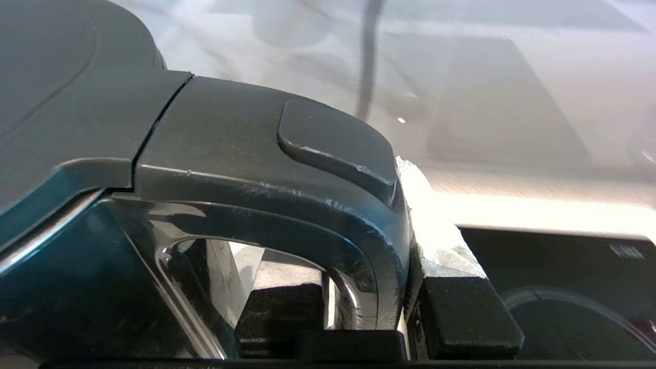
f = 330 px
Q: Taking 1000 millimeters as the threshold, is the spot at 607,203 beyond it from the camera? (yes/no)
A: no
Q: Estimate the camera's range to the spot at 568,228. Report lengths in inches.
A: Maybe 16.9 inches.
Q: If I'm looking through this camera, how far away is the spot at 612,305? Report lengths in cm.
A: The depth is 35.8 centimeters.
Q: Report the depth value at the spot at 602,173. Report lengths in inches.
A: It's roughly 17.4 inches from the lens.
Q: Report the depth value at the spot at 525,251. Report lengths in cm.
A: 40.2 centimeters.
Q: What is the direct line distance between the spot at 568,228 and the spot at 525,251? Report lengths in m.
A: Looks like 0.081 meters.
